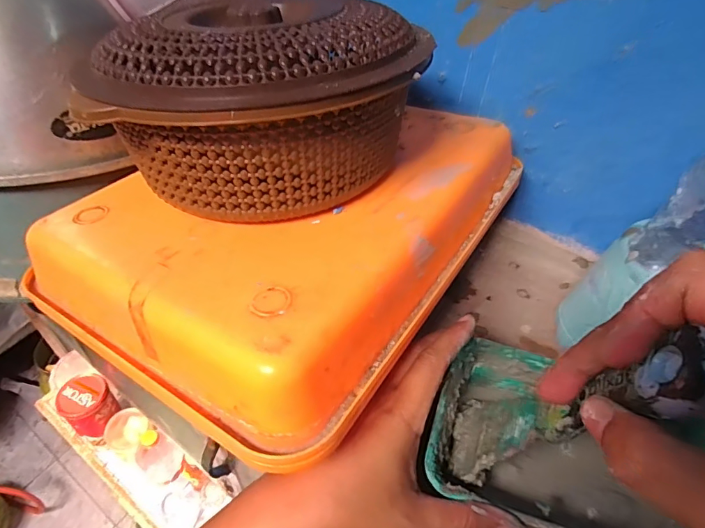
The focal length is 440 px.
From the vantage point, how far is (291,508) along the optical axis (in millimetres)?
236

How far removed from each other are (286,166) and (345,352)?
0.357 feet

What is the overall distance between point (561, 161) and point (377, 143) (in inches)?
8.70

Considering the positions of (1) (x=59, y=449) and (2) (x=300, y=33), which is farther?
(1) (x=59, y=449)

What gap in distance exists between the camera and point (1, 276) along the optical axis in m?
0.369

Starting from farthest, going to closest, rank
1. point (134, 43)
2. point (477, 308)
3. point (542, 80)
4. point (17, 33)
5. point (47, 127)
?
point (477, 308)
point (542, 80)
point (47, 127)
point (17, 33)
point (134, 43)

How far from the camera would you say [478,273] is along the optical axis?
1.484 ft

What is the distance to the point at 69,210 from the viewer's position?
0.304 m

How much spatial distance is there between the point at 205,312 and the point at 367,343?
87 mm

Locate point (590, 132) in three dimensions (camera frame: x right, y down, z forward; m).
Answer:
(0.204, -0.113, 0.379)

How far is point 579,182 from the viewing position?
1.345 ft

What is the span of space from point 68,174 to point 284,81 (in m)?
0.229

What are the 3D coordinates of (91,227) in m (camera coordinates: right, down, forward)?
(-0.176, -0.025, 0.290)

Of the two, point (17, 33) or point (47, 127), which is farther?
point (47, 127)

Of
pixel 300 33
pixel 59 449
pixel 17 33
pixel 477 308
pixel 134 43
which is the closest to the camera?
pixel 300 33

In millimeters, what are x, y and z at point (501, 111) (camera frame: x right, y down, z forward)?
(138, -143, 410)

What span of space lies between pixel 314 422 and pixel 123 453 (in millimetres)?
982

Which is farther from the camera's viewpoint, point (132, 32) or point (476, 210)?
point (476, 210)

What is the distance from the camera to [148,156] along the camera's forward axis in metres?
0.256

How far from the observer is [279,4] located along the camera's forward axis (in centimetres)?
29.1

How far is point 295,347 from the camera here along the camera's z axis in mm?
203

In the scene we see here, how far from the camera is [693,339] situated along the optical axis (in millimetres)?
153

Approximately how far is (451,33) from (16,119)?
364mm
